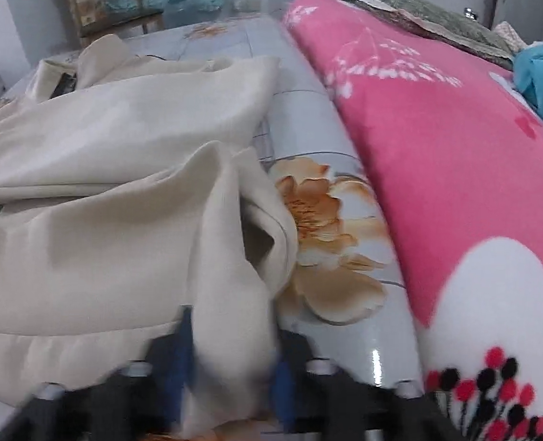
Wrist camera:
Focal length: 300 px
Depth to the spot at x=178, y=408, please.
That's 63 mm.

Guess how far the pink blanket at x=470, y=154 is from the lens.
The pink blanket at x=470, y=154 sits about 175 mm away.

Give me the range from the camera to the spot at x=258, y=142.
It's 203 mm away.

